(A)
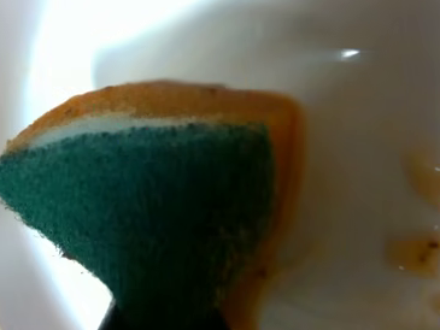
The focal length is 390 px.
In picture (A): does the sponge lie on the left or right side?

left

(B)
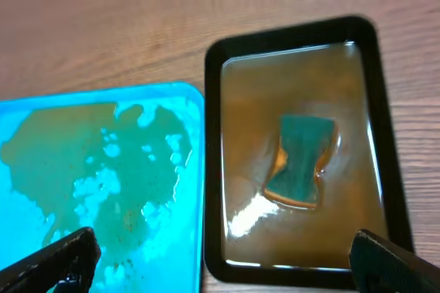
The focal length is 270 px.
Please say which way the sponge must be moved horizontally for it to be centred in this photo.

left

